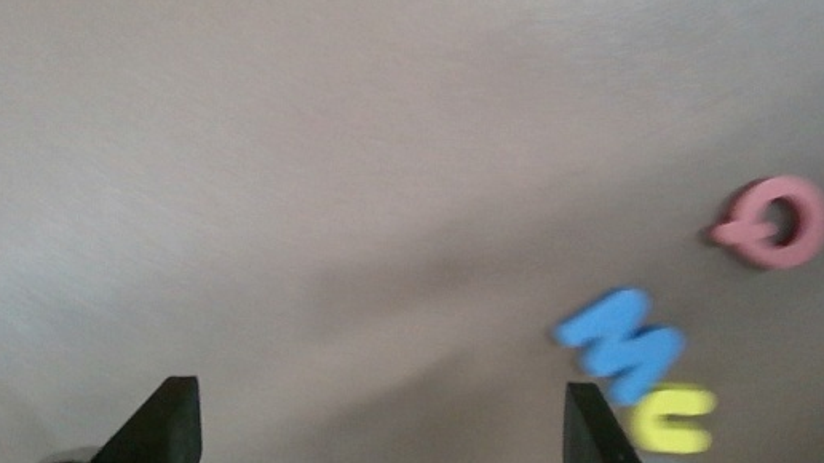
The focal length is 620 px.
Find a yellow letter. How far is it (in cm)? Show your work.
Position in the image: (671, 419)
Opposite edges: (669, 454), (673, 384)
Apparent size = √((673 − 669)² + (454 − 384)²) = 70 px
Actual size ≈ 2.6 cm
Depth = focal length × actual size / apparent size = 620 × 2.6 / 70 = 23.0 cm
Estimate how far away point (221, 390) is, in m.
0.227
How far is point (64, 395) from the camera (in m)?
0.227
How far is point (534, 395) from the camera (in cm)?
22.8
